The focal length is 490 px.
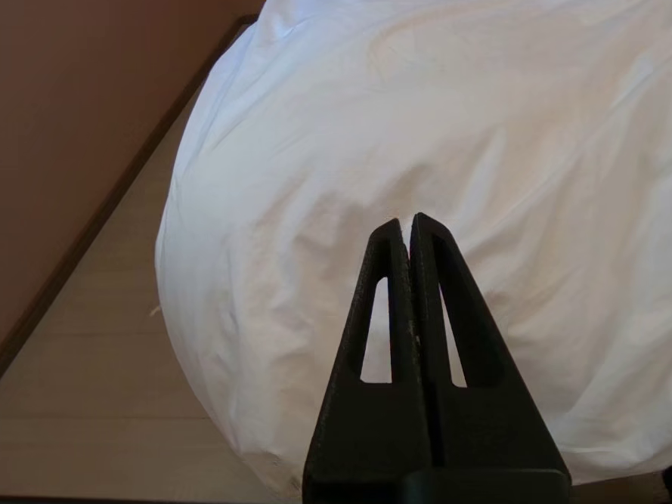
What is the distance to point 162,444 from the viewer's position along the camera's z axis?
943 mm

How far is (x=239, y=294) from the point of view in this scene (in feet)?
1.301

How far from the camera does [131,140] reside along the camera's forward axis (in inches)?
64.50

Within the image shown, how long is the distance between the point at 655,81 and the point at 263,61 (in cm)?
37.7

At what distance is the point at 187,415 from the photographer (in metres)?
0.976

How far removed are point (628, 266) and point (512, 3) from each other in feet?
1.107

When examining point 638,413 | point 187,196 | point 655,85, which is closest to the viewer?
point 638,413

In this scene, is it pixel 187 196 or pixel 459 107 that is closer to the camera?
pixel 459 107

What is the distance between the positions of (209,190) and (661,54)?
0.397 meters

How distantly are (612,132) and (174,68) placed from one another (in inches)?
73.14

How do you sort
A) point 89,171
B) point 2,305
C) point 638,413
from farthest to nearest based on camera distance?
point 89,171, point 2,305, point 638,413

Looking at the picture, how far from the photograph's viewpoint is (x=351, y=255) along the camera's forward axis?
377mm

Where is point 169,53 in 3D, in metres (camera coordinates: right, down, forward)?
(-0.619, -0.742, 1.872)

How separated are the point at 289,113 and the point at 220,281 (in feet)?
0.527

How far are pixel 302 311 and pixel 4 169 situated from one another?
43.70 inches

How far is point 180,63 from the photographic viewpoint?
1941 millimetres

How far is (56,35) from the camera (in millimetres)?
1338

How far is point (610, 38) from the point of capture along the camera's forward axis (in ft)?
1.354

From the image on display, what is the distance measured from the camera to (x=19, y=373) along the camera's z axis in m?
1.136

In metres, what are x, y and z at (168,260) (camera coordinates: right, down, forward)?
(-0.173, 0.009, 0.518)

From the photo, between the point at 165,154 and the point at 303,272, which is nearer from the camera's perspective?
the point at 303,272

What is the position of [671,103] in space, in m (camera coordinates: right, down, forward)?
(0.240, -0.106, 0.338)
